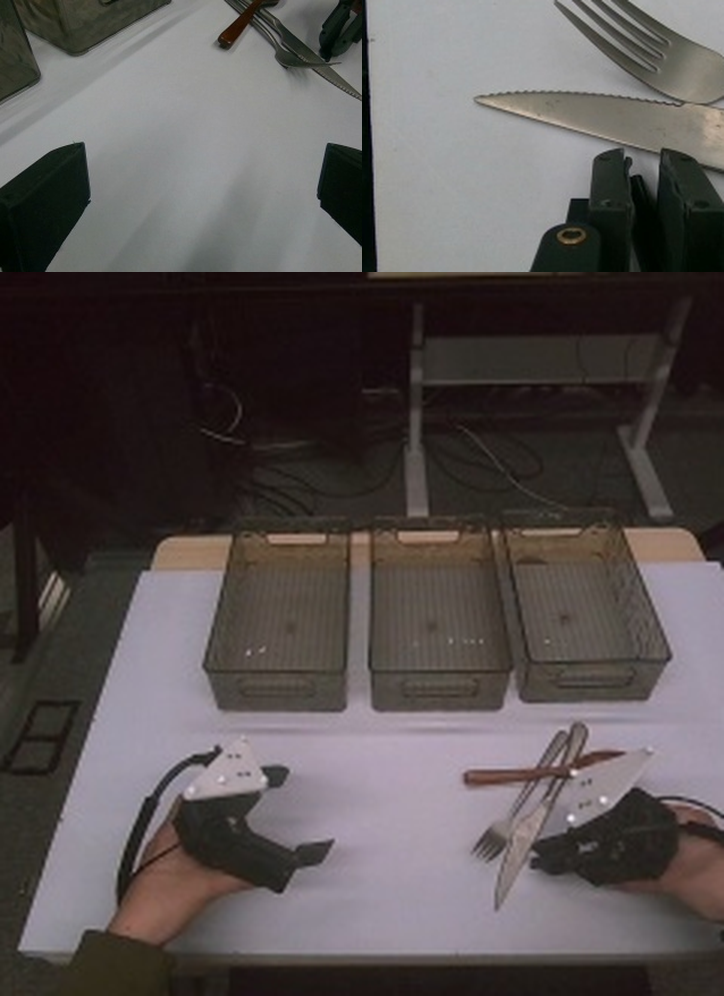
Query: What distance separates the knife seen at (718,141) from the fork seen at (686,65)?
Result: 2.9 centimeters
Query: Need to know if the knife seen at (718,141) is further from the camera than the surface at (461,16). Write 1 for yes and 0 for no.
Result: 0
Query: What distance separates the fork seen at (686,65) from the camera?
Result: 11.9 centimeters
Query: Tell me if the surface at (537,117) is farther away than the surface at (686,187). Write 1 for yes and 0 for no.
Result: 1
Query: Compute the depth of the surface at (481,164) in camera coordinates.
Result: 12.4 centimeters
Query: Say how far the surface at (537,117) is from the surface at (721,136).
Result: 6.1 centimeters
Query: What distance separates the surface at (568,110) from the camera?
Result: 12.3 centimeters
Query: Give me the range from the camera to the surface at (442,196).
Result: 12.3 centimeters
